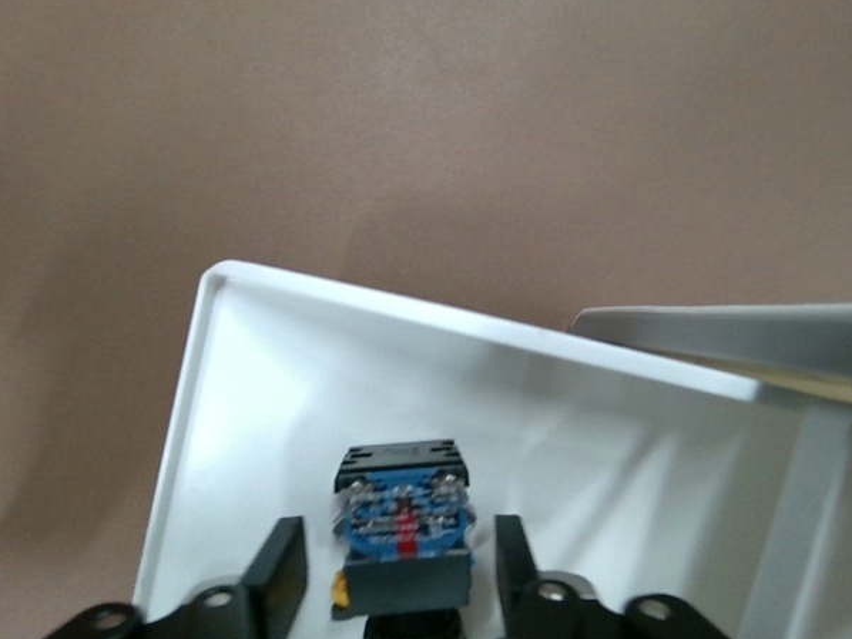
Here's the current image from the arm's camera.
> where's the button at x=403, y=528 from the tool tip, lateral vertical and depth
Right by 0.003 m, up by 0.013 m and back by 0.020 m.
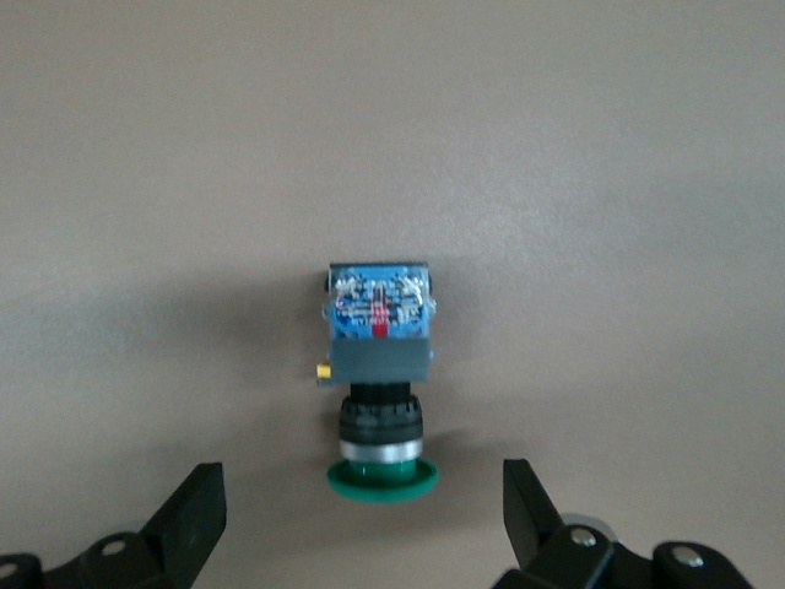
> where's the button at x=378, y=383 from the tool tip, lateral vertical and depth
Right by 0.005 m, up by 0.032 m and back by 0.006 m.
